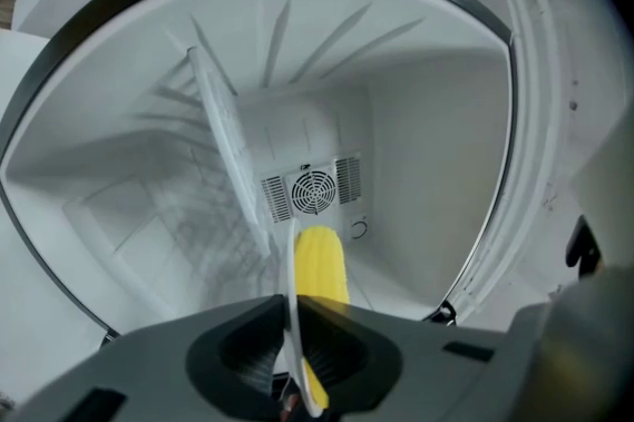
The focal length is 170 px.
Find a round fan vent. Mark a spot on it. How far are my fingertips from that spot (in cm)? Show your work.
Where the fingertips would meet: pixel (306, 292), depth ≈ 11.0 cm
Round fan vent: pixel (314, 188), depth ≈ 28.6 cm
Ahead = object depth - fingertip depth = 28.6 - 11.0 = 17.6 cm
Right of the fingertips ≈ 2.7 cm
Down from the fingertips ≈ -9.9 cm
Straight-line distance = √(ahead² + right² + down²) = √(17.6² + 2.7² + (-9.9)²) = 20.4 cm
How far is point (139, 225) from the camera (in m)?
0.18
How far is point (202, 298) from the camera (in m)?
0.27
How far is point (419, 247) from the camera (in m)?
0.24
